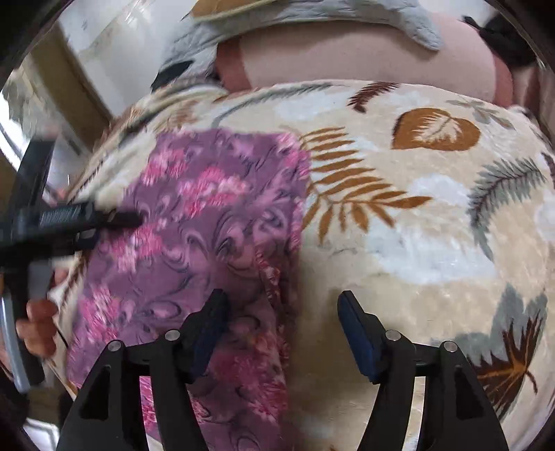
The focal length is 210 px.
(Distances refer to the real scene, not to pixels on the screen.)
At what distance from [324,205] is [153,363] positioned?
0.15 m

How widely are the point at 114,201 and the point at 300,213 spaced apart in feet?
0.92

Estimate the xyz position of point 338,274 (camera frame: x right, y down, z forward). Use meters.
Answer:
(0.038, 0.025, 0.133)

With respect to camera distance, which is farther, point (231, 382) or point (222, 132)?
point (222, 132)

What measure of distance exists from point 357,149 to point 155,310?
22.3 cm

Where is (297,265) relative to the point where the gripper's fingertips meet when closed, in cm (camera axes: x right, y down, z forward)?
(1.0, -1.7, 1.0)

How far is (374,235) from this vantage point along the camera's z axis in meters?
0.14

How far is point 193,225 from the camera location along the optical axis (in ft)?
0.49

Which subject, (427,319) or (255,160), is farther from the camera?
(255,160)

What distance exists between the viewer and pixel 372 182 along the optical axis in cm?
16.7

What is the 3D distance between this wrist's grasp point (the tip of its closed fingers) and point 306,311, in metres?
0.02

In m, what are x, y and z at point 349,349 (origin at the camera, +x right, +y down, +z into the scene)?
(0.040, 0.066, 0.107)

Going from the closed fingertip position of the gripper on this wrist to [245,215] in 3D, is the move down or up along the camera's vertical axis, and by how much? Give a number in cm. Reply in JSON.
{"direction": "up", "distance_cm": 5.0}

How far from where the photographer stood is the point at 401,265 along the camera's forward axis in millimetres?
124

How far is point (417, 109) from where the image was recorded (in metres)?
0.22

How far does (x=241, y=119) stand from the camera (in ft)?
0.96

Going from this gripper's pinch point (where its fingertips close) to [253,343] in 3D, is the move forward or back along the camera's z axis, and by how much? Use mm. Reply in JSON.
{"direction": "back", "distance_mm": 29}

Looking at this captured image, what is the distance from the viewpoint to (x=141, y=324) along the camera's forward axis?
0.344 feet

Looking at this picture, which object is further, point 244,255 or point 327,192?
point 327,192

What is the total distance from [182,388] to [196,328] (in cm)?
3.1

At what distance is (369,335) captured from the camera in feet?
0.25

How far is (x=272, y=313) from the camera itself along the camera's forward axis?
0.358 feet

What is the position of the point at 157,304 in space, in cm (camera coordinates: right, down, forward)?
(-7.8, 4.3, 11.4)

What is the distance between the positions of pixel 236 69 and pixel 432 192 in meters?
0.48

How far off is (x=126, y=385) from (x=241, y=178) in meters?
0.15

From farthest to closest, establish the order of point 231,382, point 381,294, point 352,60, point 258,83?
1. point 258,83
2. point 352,60
3. point 381,294
4. point 231,382

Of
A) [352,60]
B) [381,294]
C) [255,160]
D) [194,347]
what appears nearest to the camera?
[194,347]
